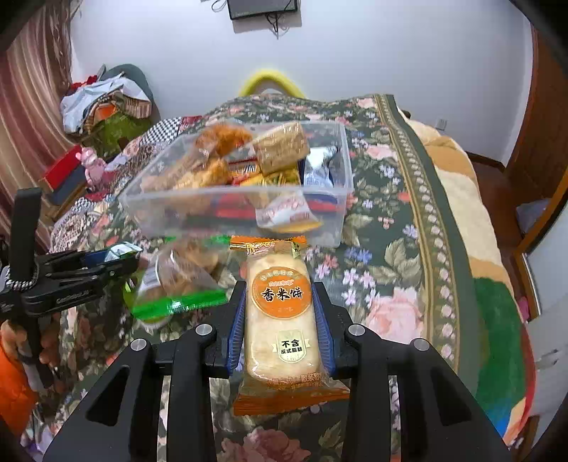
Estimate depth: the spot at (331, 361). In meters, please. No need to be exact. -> 0.06 meters
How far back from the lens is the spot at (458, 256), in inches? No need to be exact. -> 7 inches
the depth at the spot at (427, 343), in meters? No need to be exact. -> 0.06 meters
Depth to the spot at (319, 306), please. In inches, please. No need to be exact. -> 4 inches
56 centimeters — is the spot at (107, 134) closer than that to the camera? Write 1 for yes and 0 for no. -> 0
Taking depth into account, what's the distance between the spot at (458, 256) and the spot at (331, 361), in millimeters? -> 200 millimeters
